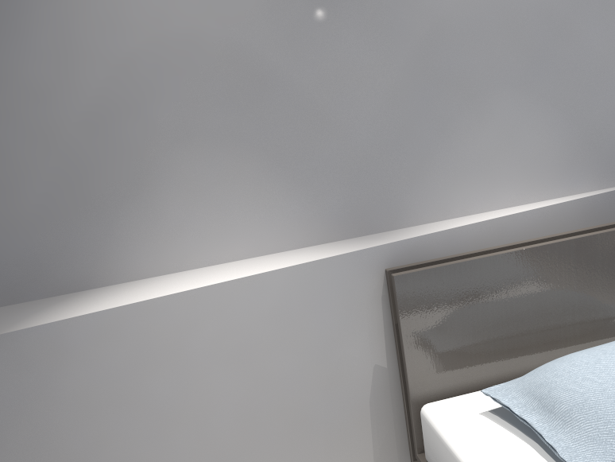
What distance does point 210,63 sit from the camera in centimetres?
206

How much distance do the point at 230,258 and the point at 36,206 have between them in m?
0.59

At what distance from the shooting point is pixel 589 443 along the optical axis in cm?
170

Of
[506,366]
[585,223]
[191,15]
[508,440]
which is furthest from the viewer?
[585,223]

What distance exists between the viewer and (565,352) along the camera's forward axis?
2.24m

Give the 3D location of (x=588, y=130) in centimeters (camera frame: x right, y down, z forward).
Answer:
(94, -34, 236)

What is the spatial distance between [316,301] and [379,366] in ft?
1.03

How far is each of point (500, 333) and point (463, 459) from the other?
18.9 inches

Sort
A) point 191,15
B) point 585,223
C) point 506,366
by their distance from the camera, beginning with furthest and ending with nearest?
point 585,223 > point 506,366 > point 191,15

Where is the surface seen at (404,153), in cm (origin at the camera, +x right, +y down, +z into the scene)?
(31, -25, 224)

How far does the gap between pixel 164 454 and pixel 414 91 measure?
133 cm

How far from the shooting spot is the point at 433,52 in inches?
86.4

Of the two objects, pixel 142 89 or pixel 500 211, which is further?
pixel 500 211

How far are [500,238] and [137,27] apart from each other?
129 centimetres

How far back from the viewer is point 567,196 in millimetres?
2391

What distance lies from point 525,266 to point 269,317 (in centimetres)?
80

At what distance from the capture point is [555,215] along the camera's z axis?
232cm

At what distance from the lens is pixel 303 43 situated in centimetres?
211

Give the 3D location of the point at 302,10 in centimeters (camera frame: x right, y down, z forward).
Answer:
(-2, -65, 209)

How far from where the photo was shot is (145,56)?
2023mm

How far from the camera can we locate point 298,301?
209 cm

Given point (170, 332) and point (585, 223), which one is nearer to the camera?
point (170, 332)
